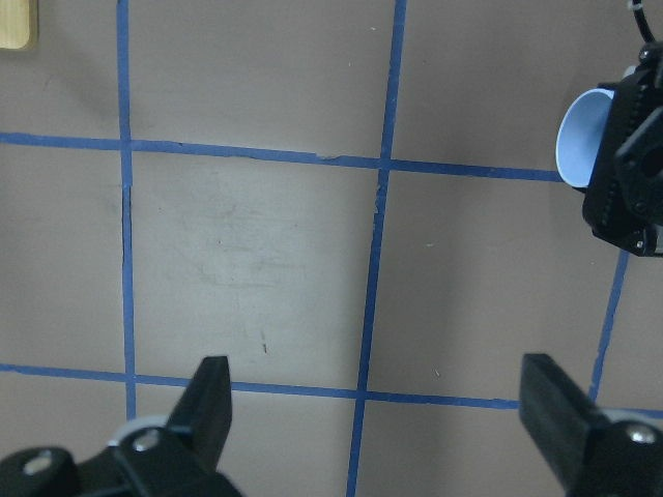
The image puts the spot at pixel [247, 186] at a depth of forty-six centimetres.
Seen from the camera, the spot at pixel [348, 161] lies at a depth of forty-five centimetres.
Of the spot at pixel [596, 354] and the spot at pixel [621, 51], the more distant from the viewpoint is the spot at pixel [596, 354].
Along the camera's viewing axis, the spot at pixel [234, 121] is forty-four centimetres out.
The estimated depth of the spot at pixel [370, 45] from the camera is forty-three centimetres.
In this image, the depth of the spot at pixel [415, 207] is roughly forty-six centimetres.
